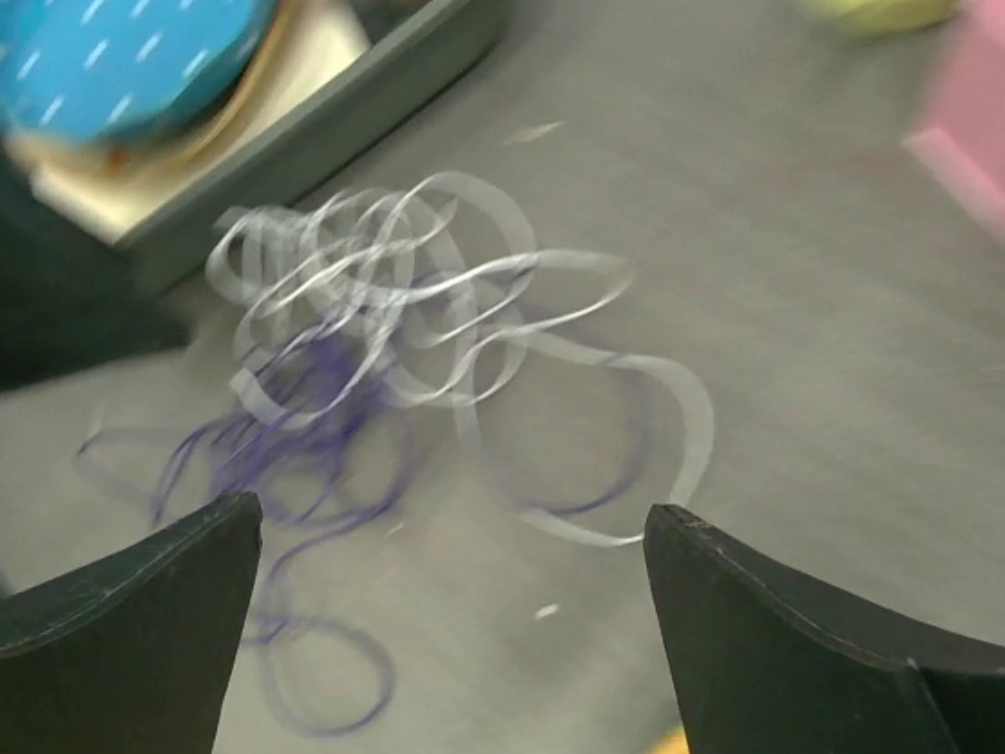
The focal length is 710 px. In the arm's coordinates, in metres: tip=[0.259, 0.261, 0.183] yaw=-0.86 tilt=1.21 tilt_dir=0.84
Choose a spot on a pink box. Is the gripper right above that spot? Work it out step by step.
Pink box: at (976, 136)
Going straight down, the gripper lands at: (577, 593)
Gap right in the picture ≈ 0.164 m
Gap up in the picture ≈ 0.160 m
Picture right, in the arm's axes = (cos(yaw), sin(yaw)) = (cos(-0.86), sin(-0.86)) = (0.652, -0.758)
Picture up, in the arm's axes = (-sin(yaw), cos(yaw)) = (0.758, 0.652)
Move = gap right * picture right + gap up * picture up = 0.164 * (0.652, -0.758) + 0.160 * (0.758, 0.652) = (0.228, -0.020) m
Target = tip + move = (0.259, 0.261) + (0.228, -0.020) = (0.487, 0.241) m
Length of the move = sqrt(0.228^2 + (-0.020)^2) = 0.229 m
Lined up (within 0.02 m)? 0.229 >= 0.02, so no
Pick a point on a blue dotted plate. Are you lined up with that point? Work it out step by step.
Blue dotted plate: at (75, 71)
Going straight down, the gripper lands at: (577, 593)
Gap right in the picture ≈ -0.254 m
Gap up in the picture ≈ 0.281 m
Picture right, in the arm's axes = (cos(yaw), sin(yaw)) = (cos(-0.86), sin(-0.86)) = (0.652, -0.758)
Picture up, in the arm's axes = (-sin(yaw), cos(yaw)) = (0.758, 0.652)
Move = gap right * picture right + gap up * picture up = -0.254 * (0.652, -0.758) + 0.281 * (0.758, 0.652) = (0.047, 0.376) m
Target = tip + move = (0.259, 0.261) + (0.047, 0.376) = (0.306, 0.637) m
Length of the move = sqrt(0.047^2 + 0.376^2) = 0.379 m
Lined up (within 0.02 m)? 0.379 >= 0.02, so no
